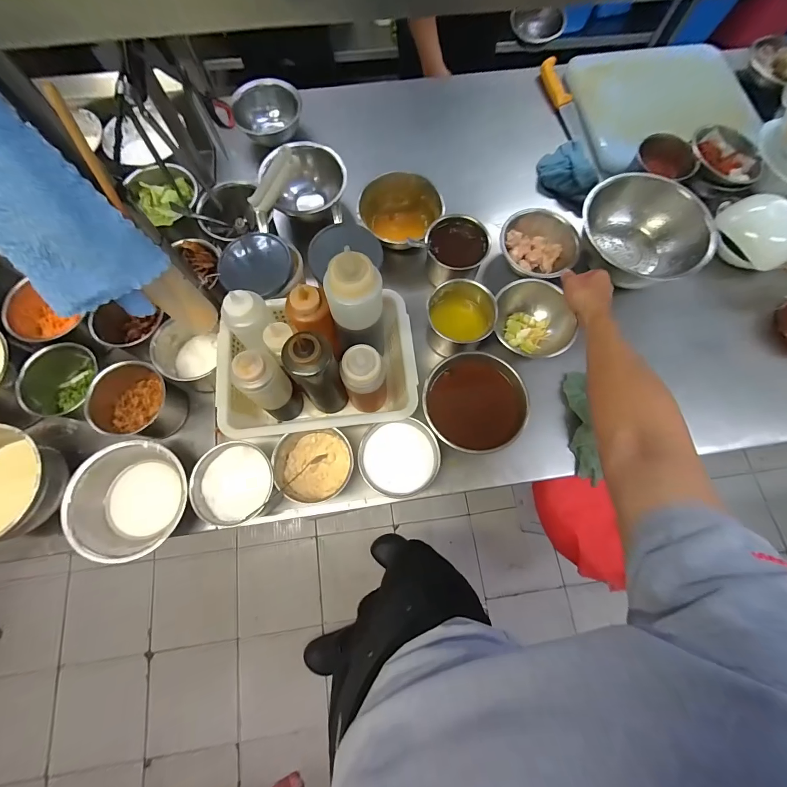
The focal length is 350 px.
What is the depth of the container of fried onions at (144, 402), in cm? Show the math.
Edge pixels: (84, 403), (189, 404)
True span ≈ 17.6 cm
Span in the image = √((189 - 84)² + (404 - 403)²) = 105 px
Distance = focal length × true span / span in the image = 350 × 17.6 / 105 = 58.7 cm
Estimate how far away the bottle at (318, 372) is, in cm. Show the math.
Edge pixels: (289, 337), (346, 406)
True span ≈ 13.5 cm
Span in the image = √((346 - 289)² + (406 - 337)²) = 89 px
Distance = focal length × true span / span in the image = 350 × 13.5 / 89 = 53.1 cm
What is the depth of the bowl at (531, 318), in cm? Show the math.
Edge pixels: (495, 325), (578, 325)
True span ≈ 15.5 cm
Span in the image = 578 - 495 = 83 px
Distance = focal length × true span / span in the image = 350 × 15.5 / 83 = 65.4 cm
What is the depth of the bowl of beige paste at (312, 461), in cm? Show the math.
Edge pixels: (272, 466), (353, 466)
True span ≈ 13.1 cm
Span in the image = 353 - 272 = 81 px
Distance = focal length × true span / span in the image = 350 × 13.1 / 81 = 56.6 cm
